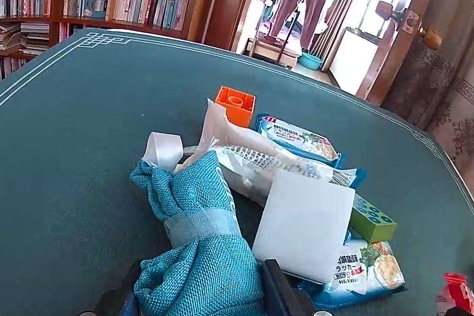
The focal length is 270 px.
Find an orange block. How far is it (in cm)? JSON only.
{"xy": [235, 105], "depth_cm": 21.4}
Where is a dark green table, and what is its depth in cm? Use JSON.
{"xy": [30, 194], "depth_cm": 16.0}
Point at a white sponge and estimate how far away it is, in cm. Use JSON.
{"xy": [301, 229], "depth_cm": 12.6}
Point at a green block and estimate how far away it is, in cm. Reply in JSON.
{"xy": [371, 219], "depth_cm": 16.8}
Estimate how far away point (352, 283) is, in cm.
14.5
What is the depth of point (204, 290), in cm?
9.4
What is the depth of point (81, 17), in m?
1.07
